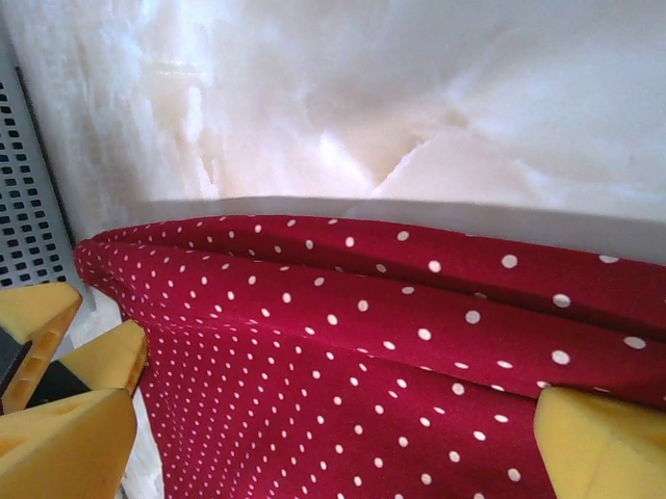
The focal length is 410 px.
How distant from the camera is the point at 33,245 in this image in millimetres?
368

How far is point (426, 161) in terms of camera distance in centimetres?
10.7

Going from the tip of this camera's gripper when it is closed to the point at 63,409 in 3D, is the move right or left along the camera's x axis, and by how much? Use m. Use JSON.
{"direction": "left", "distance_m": 0.054}

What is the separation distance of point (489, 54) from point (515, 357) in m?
0.066

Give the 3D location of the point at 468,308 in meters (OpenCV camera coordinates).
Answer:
(0.032, 0.013, 0.096)

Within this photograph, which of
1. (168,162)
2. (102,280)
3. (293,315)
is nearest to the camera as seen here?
(293,315)

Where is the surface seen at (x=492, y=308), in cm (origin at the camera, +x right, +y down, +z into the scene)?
(3.6, 1.2, 9.3)

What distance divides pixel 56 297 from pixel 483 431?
0.673 ft

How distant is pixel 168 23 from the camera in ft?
0.578

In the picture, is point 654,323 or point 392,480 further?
point 392,480

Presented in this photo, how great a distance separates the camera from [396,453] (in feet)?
0.429

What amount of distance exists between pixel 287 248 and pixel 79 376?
0.232 m

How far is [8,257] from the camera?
1.145 feet

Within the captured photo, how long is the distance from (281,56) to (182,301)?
106mm

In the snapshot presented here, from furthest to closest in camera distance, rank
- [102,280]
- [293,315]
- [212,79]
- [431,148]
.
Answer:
[102,280] → [212,79] → [293,315] → [431,148]

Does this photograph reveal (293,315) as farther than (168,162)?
No

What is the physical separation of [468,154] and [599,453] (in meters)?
0.067

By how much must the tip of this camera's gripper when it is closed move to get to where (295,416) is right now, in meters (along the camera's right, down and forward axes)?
(-0.016, 0.032, 0.075)

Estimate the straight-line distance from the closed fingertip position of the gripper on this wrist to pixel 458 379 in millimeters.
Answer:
35

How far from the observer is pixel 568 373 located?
0.083m

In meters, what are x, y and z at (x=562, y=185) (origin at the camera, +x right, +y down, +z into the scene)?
(0.048, -0.014, 0.085)

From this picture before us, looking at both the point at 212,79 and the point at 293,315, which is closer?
the point at 293,315

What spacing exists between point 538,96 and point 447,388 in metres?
0.075

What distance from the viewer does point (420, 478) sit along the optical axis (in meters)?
0.125

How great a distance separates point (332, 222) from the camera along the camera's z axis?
0.128m

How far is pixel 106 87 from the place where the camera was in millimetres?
244

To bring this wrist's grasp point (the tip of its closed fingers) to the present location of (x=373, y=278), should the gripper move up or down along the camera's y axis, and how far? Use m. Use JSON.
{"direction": "up", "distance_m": 0.029}
